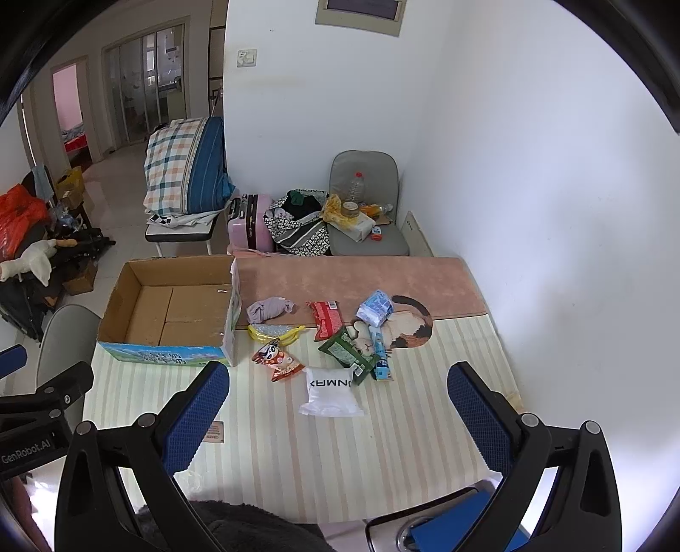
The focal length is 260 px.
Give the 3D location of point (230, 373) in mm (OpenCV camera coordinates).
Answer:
(-244, 195, 540)

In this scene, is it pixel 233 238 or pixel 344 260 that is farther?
pixel 233 238

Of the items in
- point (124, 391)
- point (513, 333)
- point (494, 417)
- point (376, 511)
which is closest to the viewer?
point (494, 417)

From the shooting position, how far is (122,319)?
20.52 inches

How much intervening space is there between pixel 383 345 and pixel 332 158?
3.564 ft

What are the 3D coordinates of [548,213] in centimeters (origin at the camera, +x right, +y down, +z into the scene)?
(54.8, -19.4, 49.9)

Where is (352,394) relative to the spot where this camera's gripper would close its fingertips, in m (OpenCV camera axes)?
(0.030, 0.196, 0.406)

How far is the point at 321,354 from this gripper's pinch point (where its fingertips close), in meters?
0.494

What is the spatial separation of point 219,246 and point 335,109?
4.088 ft

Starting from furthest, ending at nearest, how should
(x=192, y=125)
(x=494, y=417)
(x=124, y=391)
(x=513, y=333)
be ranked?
(x=192, y=125), (x=513, y=333), (x=124, y=391), (x=494, y=417)

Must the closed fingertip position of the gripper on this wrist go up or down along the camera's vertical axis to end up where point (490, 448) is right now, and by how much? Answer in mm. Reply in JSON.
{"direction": "down", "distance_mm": 20}

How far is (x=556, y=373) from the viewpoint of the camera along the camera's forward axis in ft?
1.529

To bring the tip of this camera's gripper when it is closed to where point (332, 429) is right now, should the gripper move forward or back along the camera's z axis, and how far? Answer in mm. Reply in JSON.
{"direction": "forward", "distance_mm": 368}

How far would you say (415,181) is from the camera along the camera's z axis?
4.119ft

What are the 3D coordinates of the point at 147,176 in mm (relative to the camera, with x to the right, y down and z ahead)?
(-1083, -632, 1093)

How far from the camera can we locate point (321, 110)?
42.67 inches

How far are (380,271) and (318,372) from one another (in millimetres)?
392

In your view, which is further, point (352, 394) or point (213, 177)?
point (213, 177)

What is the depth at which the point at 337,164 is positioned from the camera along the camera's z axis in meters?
1.298

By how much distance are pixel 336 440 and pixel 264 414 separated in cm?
16.1

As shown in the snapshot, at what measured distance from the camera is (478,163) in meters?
0.762

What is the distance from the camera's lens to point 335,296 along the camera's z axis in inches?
28.35

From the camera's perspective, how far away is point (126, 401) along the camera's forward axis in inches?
16.93

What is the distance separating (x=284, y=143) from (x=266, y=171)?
0.196 m

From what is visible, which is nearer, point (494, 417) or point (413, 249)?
point (494, 417)

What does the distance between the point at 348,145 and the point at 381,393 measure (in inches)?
47.85

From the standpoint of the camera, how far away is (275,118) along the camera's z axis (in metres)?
1.083
